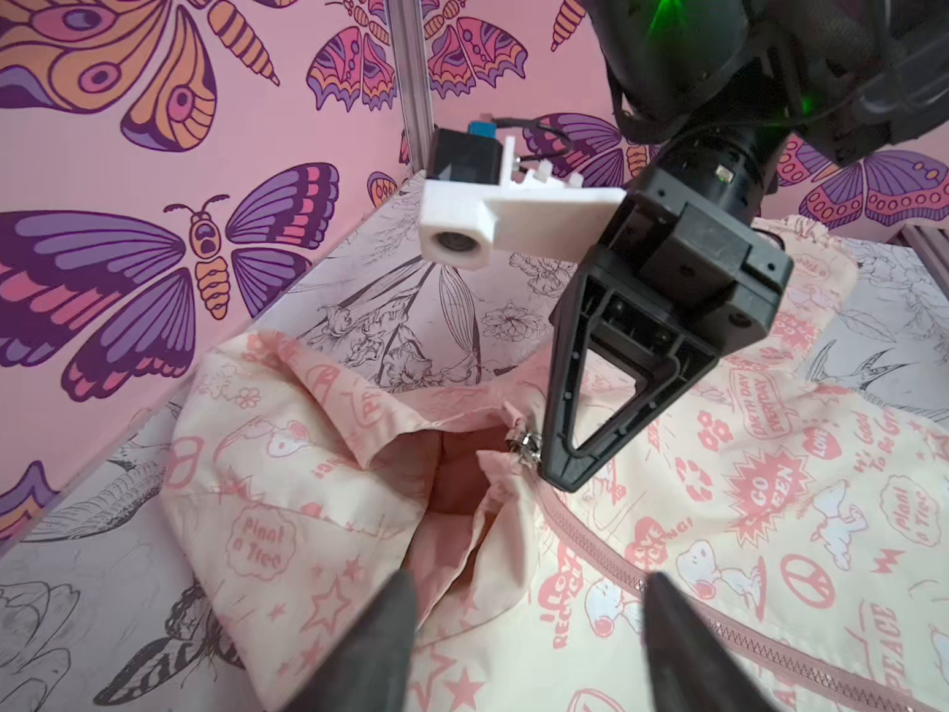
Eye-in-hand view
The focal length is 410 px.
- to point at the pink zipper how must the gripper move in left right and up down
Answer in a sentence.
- 17.4 cm right and 15.9 cm down should do it.
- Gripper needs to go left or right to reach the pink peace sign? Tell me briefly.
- Hmm, right.
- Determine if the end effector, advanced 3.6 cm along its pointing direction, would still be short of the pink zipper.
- yes
